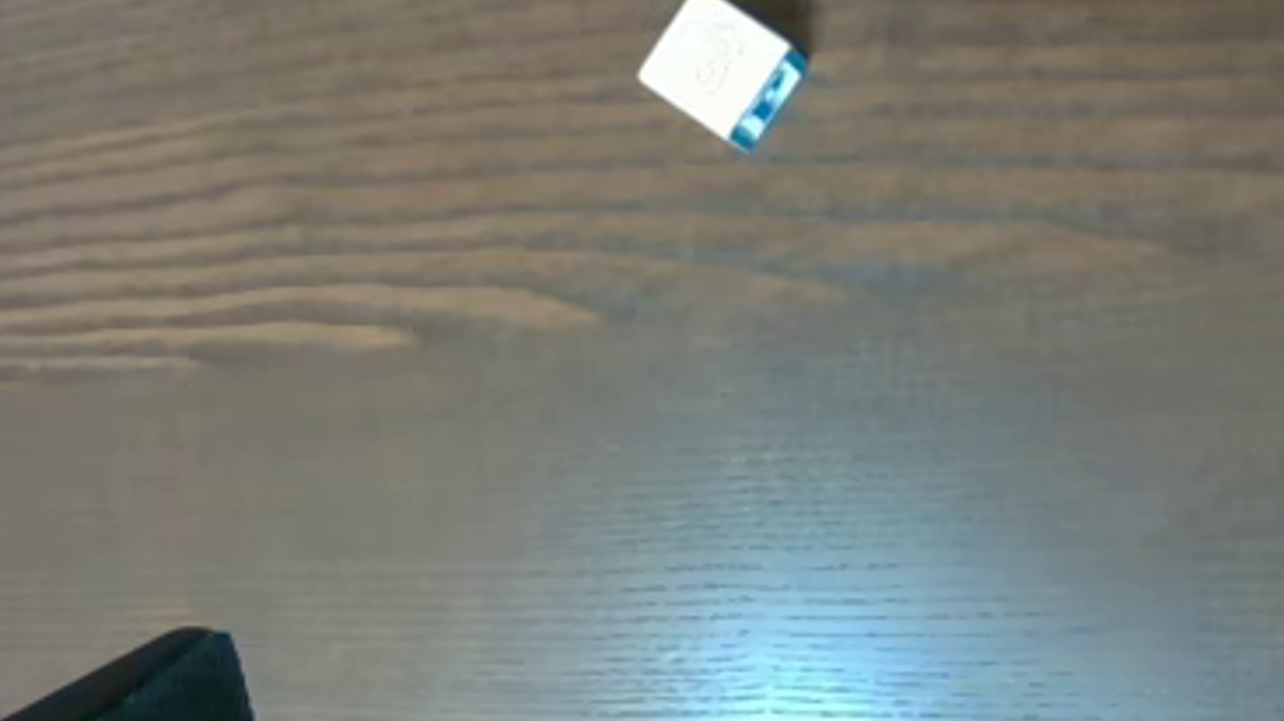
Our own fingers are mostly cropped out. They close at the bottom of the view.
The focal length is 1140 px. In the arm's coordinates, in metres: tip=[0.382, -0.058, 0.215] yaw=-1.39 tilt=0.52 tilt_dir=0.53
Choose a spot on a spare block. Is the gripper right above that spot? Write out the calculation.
Spare block: at (722, 61)
Going straight down, the gripper lands at: (909, 441)
Offset right in the picture ≈ -0.047 m
Offset up in the picture ≈ 0.100 m
Picture right, in the arm's axes = (cos(yaw), sin(yaw)) = (cos(-1.39), sin(-1.39)) = (0.180, -0.984)
Picture up, in the arm's axes = (-sin(yaw), cos(yaw)) = (0.984, 0.180)
Move = offset right × picture right + offset up × picture up = -0.047 × (0.180, -0.984) + 0.100 × (0.984, 0.180) = (0.090, 0.064) m
Target = tip + move = (0.382, -0.058) + (0.090, 0.064) = (0.472, 0.006) m
Distance to move = √(0.090² + 0.064²) = 0.110 m
Lined up (within 0.02 m)? 0.110 ≥ 0.02, so no
